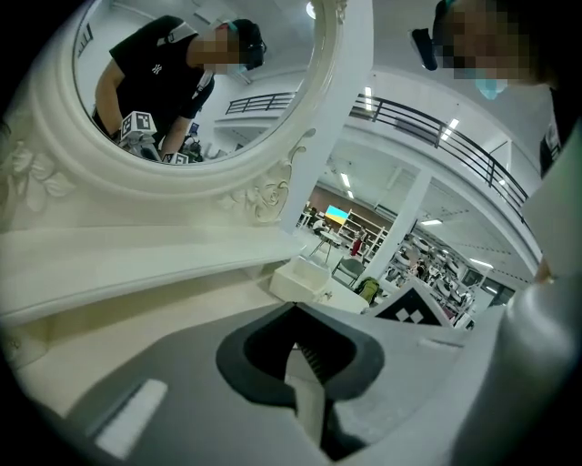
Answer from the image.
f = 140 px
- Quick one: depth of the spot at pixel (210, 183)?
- 200 millimeters from the camera.
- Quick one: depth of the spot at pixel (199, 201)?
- 209 millimeters from the camera.
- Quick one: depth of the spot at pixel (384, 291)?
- 2001 millimeters from the camera.
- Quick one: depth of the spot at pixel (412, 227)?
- 1879 millimeters from the camera.
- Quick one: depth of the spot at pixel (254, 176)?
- 268 millimeters from the camera.
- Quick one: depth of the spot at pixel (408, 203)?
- 1787 millimeters from the camera.
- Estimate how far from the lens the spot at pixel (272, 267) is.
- I'd estimate 324 millimeters.
